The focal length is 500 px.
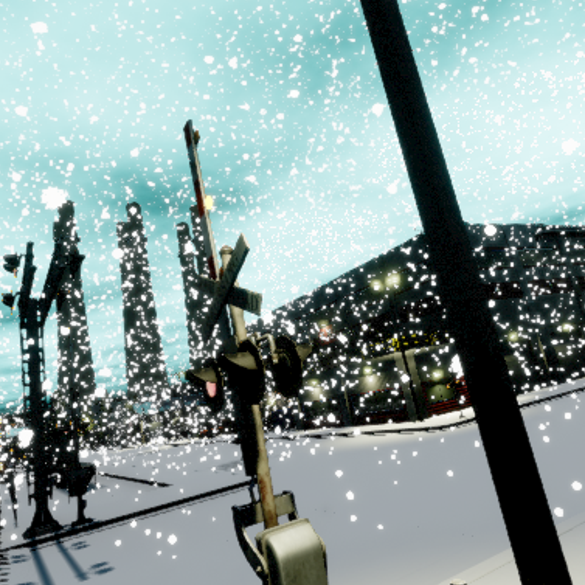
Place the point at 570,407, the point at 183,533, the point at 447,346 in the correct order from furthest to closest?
1. the point at 447,346
2. the point at 570,407
3. the point at 183,533

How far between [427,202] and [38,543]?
67.0ft

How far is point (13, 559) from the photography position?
1621 centimetres

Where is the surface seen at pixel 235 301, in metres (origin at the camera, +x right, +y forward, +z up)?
(-0.73, 6.28, -0.10)

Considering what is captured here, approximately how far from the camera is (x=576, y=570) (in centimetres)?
749

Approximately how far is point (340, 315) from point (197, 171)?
160 feet

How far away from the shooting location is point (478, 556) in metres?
9.47

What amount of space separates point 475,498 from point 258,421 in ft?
31.6

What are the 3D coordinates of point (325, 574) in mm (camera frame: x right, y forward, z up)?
(347, 5577, -3035)

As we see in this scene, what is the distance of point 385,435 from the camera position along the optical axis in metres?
32.8

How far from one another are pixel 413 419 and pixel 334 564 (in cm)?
2643

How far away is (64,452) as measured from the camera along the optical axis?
4671cm

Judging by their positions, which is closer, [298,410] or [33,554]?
[33,554]

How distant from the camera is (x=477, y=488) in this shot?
14.5m

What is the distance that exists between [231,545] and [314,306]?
155 feet

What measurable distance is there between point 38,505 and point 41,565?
170 inches

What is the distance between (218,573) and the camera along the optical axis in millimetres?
11393

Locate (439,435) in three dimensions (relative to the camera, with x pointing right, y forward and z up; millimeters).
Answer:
(7958, 27574, -7652)

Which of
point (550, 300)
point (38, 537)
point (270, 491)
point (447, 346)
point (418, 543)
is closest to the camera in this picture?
point (270, 491)

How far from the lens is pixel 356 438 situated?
113ft

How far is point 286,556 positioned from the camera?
5.42 meters

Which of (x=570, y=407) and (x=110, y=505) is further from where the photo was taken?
(x=570, y=407)

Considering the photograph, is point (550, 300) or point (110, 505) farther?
point (550, 300)
